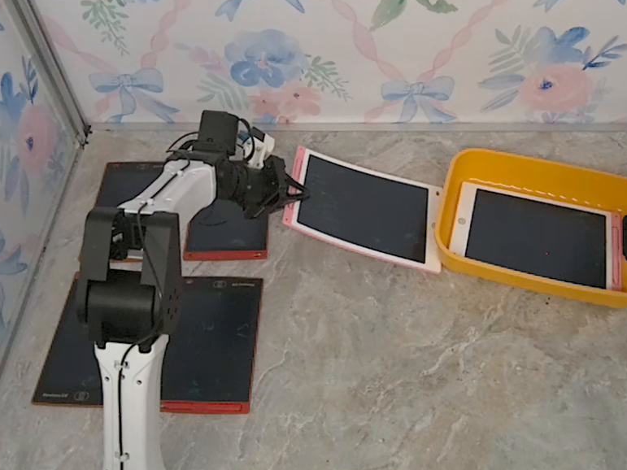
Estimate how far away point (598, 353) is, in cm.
93.2
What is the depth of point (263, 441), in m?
0.848
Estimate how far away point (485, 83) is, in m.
1.189
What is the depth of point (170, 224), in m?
0.614
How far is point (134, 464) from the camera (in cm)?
64.0
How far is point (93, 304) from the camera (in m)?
0.606
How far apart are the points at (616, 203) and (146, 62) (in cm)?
90.0
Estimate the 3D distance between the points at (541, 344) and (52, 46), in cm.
98.2
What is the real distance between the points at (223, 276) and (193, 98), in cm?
39.2
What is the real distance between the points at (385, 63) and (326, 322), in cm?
50.1
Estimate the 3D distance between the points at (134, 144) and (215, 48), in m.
0.260
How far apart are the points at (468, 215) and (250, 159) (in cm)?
40.7
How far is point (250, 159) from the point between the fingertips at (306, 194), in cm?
13.1
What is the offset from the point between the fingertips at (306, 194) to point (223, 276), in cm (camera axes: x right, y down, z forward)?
-13.8, 13.6, -2.0
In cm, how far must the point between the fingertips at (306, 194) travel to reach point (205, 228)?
19.5
